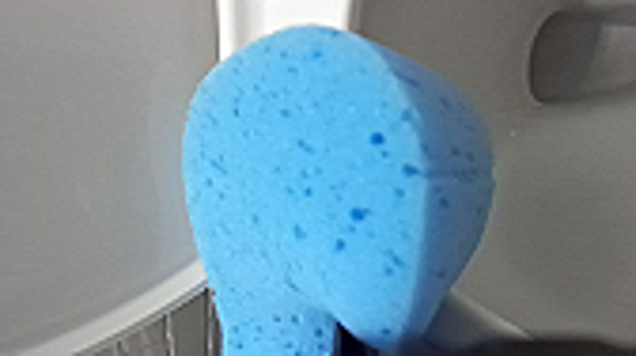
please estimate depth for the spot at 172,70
About 8 in from the camera.
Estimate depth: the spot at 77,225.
About 8 in from the camera.
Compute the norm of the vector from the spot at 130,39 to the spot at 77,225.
Approximately 5 in.
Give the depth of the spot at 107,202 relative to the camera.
The spot at 107,202 sits about 8 in away.
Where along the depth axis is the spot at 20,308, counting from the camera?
8 in, roughly.
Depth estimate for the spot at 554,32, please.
Somewhere near 12 in.
